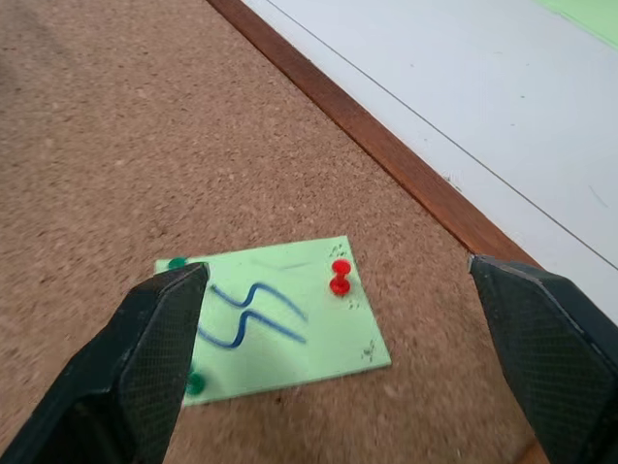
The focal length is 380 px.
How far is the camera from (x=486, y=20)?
27.4 centimetres

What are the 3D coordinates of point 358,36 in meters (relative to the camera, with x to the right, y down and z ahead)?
(0.033, -0.129, 0.251)

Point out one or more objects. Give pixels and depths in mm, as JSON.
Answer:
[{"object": "red pushpin", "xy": [340, 276], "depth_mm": 136}]

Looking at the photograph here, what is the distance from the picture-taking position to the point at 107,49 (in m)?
0.207

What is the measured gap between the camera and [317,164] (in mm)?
173

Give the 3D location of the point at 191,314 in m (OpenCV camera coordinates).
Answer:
(-0.028, 0.020, 0.089)

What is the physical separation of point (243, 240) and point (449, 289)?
0.081 meters

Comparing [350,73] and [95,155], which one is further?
[350,73]

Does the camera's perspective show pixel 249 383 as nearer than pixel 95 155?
Yes

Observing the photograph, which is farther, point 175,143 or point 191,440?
point 175,143

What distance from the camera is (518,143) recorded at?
0.209 meters

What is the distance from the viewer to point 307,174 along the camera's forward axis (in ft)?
0.555

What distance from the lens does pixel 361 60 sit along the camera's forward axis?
0.237 m

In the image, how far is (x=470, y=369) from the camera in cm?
12.9

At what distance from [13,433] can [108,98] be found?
147 mm

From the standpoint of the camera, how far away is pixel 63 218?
14.8 cm

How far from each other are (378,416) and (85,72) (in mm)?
212

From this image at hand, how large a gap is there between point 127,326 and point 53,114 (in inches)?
6.28
